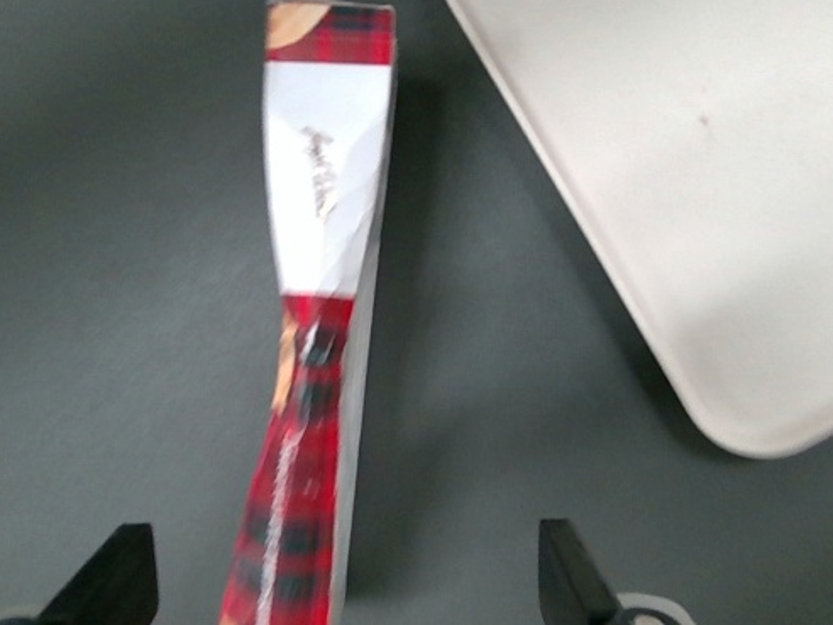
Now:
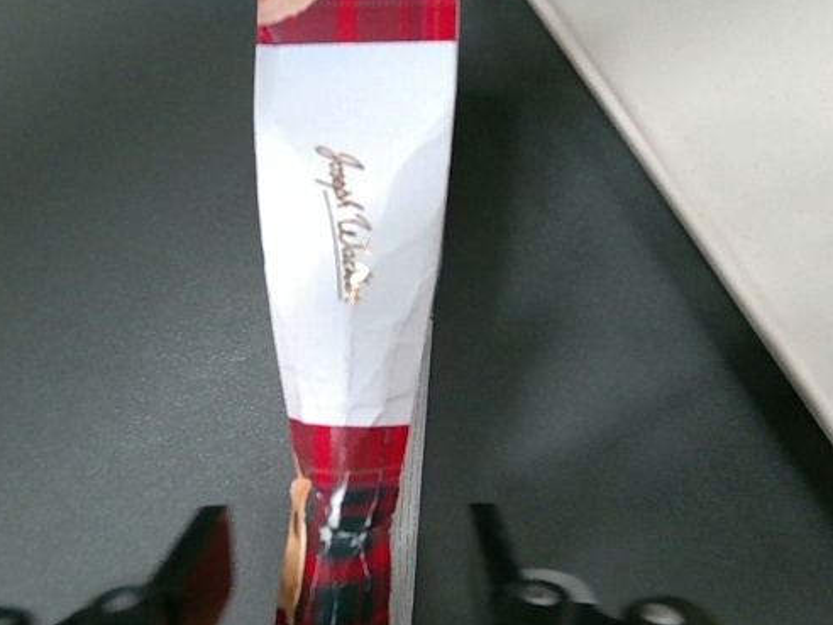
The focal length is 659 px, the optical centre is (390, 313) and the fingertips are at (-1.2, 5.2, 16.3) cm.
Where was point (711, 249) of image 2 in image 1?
[571, 201]
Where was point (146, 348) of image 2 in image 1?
[170, 257]
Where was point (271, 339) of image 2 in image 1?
[269, 246]
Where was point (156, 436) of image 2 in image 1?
[179, 321]
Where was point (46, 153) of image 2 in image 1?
[88, 109]
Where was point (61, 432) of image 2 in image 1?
[108, 317]
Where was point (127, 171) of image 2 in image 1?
[153, 126]
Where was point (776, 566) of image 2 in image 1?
[605, 421]
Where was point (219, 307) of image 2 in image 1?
[226, 229]
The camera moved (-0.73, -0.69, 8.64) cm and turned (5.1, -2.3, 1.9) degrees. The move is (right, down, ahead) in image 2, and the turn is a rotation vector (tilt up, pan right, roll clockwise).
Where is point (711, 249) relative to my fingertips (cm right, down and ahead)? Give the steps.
In image 1: (571, 201)
Lens distortion: small
With the camera's turn undone = (571, 201) rotated by (-5.1, 2.3, -1.9) degrees = (595, 253)
Disparity in x = 595 − 711 = -116 px
Pixels from centre = 595 − 390 = 205 px
Depth = (focal length × move right − pixels from centre × move ahead) ÷ disparity = (659 × (-0.73) − 205 × 8.64) ÷ (-116) = (-481.07 − 1771.2) ÷ (-116) = -2252.27 ÷ (-116) = 19.4 cm
Right of the camera = (x − centre x) × depth ÷ focal length = (711 − 390) × 19.4 ÷ 659 = 9.4 cm
Down from the camera = (y − centre y) × depth ÷ focal length = (249 − 313) × 19.4 ÷ 659 = -1.9 cm
From the fingertips = (right, down, depth) − fingertips = (9.4, -1.9, 19.4) − (-1.2, 5.2, 16.3) = (10.6, -7.1, 3.1) cm
Would closing now pinch that exact spot? no
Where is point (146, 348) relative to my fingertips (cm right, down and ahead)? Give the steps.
In image 1: (170, 257)
Lens distortion: small
With the camera's turn undone = (170, 257) rotated by (-5.1, 2.3, -1.9) degrees = (199, 323)
Disparity in x = 199 − 146 = 53 px
Pixels from centre = 199 − 390 = -191 px
Depth = (focal length × move right − pixels from centre × move ahead) ÷ disparity = (659 × (-0.73) − (-191) × 8.64) ÷ 53 = (-481.07 − (-1650.24)) ÷ 53 = 1169.17 ÷ 53 = 22.1 cm
Right of the camera = (x − centre x) × depth ÷ focal length = (146 − 390) × 22.1 ÷ 659 = -8.2 cm
Down from the camera = (y − centre y) × depth ÷ focal length = (348 − 313) × 22.1 ÷ 659 = 1.2 cm
From the fingertips = (right, down, depth) − fingertips = (-8.2, 1.2, 22.1) − (-1.2, 5.2, 16.3) = (-7.0, -4.0, 5.8) cm
Would closing now pinch that exact spot? no
